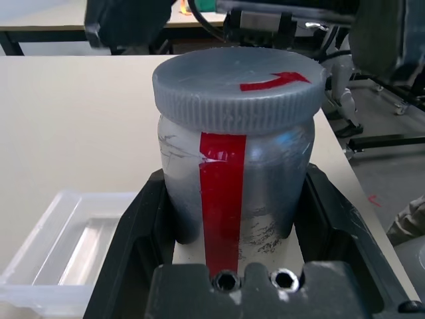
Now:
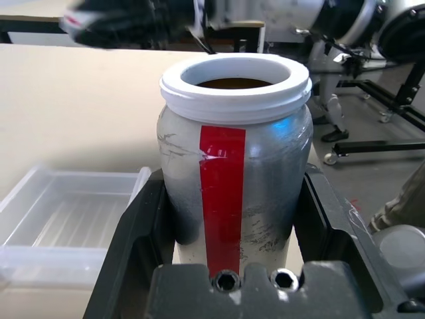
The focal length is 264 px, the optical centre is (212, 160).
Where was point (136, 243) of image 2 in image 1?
on the gripper
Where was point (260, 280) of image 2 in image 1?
on the gripper
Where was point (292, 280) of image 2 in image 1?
on the gripper
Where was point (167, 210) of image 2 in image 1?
on the gripper
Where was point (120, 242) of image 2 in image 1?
on the gripper
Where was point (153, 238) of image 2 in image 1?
on the gripper
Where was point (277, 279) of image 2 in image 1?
on the gripper
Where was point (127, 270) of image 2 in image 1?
on the gripper
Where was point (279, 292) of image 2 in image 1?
on the gripper
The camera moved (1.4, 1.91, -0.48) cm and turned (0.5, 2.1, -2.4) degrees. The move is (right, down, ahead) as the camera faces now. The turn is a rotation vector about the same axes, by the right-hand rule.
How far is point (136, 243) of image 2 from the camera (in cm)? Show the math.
Same point in image 1: it moves with the camera, so can't triangulate
Estimated depth ≈ 8.5 cm
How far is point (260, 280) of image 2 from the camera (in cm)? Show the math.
Same point in image 1: it moves with the camera, so can't triangulate
Estimated depth ≈ 6.7 cm
